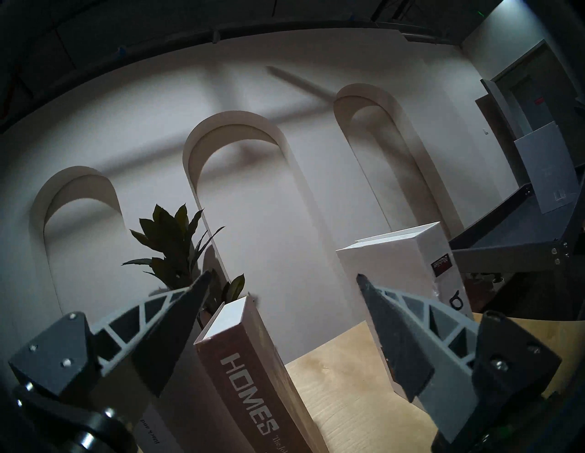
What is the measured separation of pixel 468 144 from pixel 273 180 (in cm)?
218.4

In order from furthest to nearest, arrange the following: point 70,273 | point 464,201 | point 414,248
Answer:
point 464,201
point 70,273
point 414,248

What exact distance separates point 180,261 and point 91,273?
88.8 cm

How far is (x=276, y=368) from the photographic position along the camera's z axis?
0.218 m

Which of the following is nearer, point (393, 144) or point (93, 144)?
point (93, 144)

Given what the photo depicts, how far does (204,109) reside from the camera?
162.3 centimetres

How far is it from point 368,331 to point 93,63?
2.696 metres

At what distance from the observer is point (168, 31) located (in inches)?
107.86

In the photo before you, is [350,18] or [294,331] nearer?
[294,331]

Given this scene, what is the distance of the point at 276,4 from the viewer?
311.7 centimetres

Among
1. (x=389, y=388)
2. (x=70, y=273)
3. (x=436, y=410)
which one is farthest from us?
(x=70, y=273)

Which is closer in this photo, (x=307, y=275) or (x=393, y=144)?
(x=307, y=275)

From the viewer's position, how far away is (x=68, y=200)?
4.787 feet

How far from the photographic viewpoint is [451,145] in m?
2.062

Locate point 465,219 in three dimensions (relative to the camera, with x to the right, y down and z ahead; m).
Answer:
(1.701, -0.052, 1.912)

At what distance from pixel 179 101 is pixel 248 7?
9.623 ft

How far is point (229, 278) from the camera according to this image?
161.6 cm

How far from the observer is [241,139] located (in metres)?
1.840

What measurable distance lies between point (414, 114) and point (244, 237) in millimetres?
2023

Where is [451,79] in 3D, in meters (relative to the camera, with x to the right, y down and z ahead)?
(2.379, -2.093, 2.661)

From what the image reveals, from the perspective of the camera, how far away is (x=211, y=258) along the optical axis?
4.677 feet

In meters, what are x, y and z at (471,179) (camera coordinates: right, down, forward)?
(1.906, -0.465, 2.029)

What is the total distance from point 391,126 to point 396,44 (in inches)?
45.59
